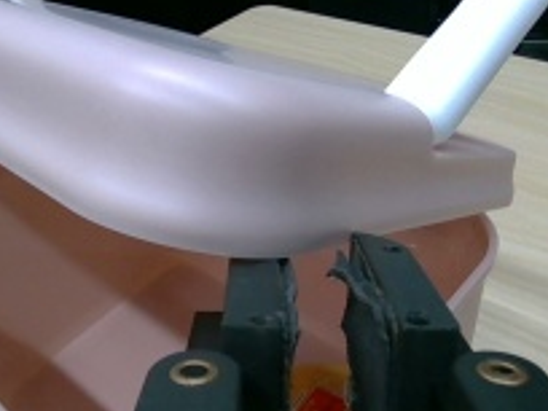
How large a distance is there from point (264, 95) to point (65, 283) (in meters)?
0.27

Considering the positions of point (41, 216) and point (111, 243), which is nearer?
point (41, 216)

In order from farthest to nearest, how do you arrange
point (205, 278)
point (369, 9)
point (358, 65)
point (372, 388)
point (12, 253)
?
point (369, 9)
point (358, 65)
point (205, 278)
point (12, 253)
point (372, 388)

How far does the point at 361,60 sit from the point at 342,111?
0.51 m

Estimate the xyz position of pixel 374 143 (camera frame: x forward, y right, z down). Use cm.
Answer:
(10.1, 1.7, -1.0)

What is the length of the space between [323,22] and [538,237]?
39.4 cm

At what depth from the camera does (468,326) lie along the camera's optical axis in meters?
0.20

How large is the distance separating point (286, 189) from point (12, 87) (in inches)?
2.09

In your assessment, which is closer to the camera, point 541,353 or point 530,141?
point 541,353

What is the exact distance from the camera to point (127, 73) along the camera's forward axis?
0.289ft

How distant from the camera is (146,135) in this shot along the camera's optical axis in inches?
3.38

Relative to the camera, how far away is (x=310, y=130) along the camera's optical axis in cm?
9.1

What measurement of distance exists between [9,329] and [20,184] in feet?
0.26

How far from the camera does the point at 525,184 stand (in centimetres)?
41.3

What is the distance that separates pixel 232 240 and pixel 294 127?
20 mm

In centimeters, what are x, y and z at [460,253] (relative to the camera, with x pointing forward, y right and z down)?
(21.7, 6.9, 1.8)

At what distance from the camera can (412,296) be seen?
0.08 meters

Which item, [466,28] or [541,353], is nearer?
[466,28]

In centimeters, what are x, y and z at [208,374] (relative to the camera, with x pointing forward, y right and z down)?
(6.7, -0.8, 2.0)

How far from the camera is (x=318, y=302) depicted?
1.088 feet

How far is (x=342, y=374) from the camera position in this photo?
289 mm

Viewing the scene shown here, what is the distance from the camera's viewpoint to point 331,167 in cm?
9.5

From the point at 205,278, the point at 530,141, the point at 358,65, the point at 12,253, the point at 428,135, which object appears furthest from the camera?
the point at 358,65
